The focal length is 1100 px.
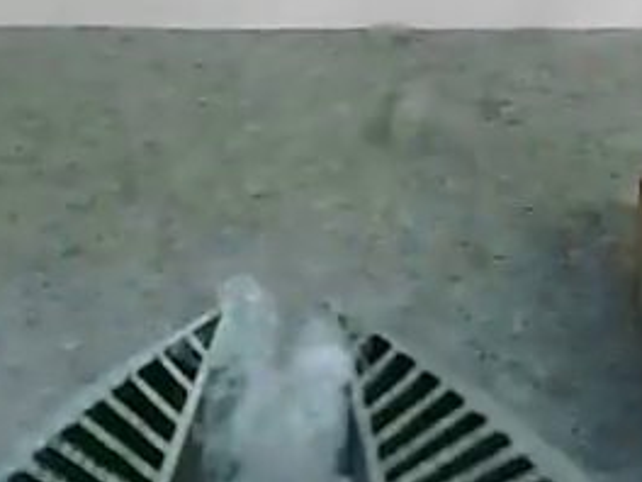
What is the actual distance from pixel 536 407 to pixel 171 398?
217mm

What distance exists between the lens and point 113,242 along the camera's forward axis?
384 mm

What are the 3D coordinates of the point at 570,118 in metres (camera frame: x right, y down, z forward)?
(0.096, -0.048, 0.427)

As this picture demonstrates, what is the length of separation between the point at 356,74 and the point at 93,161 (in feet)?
0.380

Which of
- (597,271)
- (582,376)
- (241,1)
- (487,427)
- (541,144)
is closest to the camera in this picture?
(487,427)

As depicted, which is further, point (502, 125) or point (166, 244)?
point (502, 125)

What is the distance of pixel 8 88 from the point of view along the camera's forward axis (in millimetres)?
459

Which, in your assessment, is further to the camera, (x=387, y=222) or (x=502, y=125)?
(x=502, y=125)

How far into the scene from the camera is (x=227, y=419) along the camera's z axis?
0.412 feet

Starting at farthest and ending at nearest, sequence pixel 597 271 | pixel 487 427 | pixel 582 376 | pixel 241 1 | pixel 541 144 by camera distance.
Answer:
pixel 241 1, pixel 541 144, pixel 597 271, pixel 582 376, pixel 487 427

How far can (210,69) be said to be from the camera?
46.3cm

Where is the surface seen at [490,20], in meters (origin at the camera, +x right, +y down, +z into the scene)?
(0.074, -0.096, 0.478)

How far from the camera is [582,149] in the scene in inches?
16.19

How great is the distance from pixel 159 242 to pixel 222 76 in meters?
0.105

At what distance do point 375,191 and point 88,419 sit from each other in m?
0.292

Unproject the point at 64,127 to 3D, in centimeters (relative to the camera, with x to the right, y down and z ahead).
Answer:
(-10.3, -4.5, 43.6)

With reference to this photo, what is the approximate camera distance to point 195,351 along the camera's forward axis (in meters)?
0.130

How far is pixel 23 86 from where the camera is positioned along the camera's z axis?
460mm

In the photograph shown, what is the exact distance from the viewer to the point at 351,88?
1.469 feet

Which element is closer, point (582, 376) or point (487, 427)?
point (487, 427)

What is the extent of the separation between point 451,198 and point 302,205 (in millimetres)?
53

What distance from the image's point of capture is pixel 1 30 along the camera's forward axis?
49.6 cm
